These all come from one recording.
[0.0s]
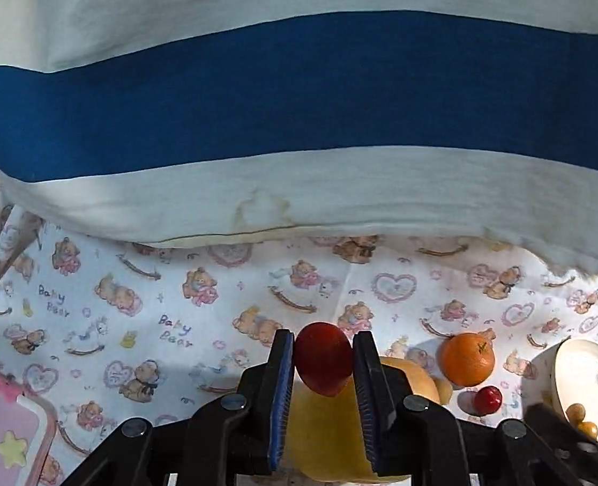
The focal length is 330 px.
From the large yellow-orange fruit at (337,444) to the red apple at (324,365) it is 55 mm.
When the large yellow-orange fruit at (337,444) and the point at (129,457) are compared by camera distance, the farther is the large yellow-orange fruit at (337,444).
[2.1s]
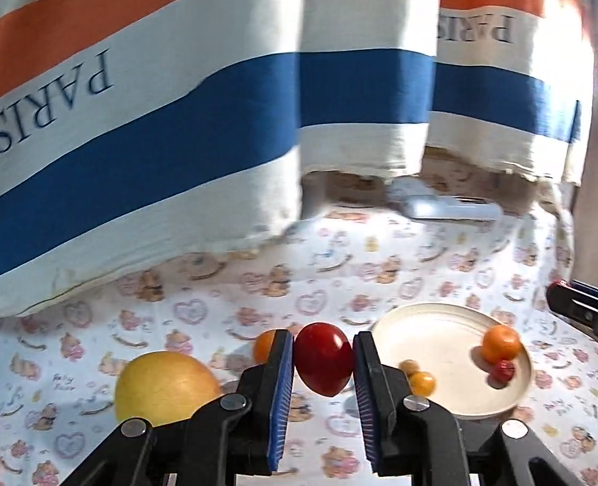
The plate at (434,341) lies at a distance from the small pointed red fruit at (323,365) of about 308 mm.
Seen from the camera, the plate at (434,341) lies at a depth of 366 mm.
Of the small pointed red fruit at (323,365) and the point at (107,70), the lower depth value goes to the small pointed red fruit at (323,365).
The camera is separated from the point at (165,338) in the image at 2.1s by 332 mm.
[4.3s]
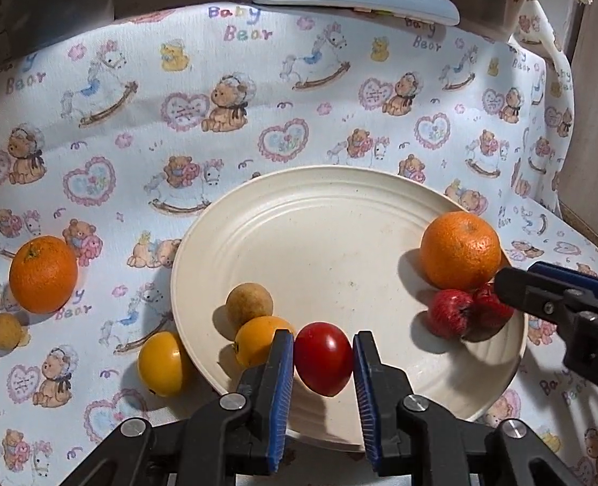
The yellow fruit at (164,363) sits 125 mm from the camera.
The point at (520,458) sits 45 mm from the camera.
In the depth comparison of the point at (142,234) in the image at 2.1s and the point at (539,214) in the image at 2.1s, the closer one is the point at (142,234) in the image at 2.1s.
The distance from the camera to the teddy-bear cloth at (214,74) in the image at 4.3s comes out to 169 mm.
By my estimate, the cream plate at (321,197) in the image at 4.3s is 232 mm from the camera.
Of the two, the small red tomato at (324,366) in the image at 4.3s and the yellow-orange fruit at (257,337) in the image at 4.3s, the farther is the yellow-orange fruit.
